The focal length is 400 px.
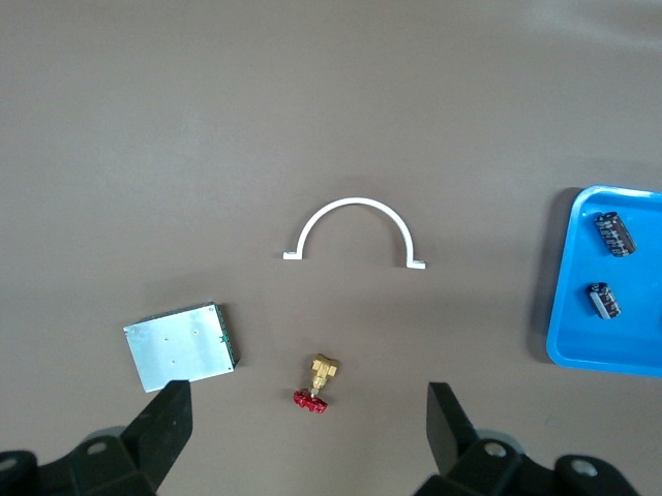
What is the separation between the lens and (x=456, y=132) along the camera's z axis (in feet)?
1.84

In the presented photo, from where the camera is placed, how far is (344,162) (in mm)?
562

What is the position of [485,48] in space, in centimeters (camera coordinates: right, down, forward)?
(20.9, -28.3, 55.0)

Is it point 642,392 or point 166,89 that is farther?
point 642,392

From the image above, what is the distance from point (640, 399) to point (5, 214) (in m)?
0.98

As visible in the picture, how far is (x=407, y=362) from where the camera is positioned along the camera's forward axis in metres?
0.60

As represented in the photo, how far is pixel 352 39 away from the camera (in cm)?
54.3

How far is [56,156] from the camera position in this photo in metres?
0.55

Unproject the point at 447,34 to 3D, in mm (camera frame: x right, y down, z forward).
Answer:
(155, -300, 546)

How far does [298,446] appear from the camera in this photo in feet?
2.00

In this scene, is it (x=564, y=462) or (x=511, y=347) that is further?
(x=511, y=347)

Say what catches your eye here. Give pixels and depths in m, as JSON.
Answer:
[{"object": "tray", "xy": [564, 311], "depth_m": 0.597}]

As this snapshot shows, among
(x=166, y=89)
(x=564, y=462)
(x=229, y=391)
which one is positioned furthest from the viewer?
(x=229, y=391)

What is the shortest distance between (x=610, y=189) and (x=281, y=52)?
1.603 ft

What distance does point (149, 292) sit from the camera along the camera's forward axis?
57.4 cm

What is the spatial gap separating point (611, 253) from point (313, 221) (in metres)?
0.44

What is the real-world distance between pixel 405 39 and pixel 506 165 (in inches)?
8.84

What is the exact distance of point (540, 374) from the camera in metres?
0.61
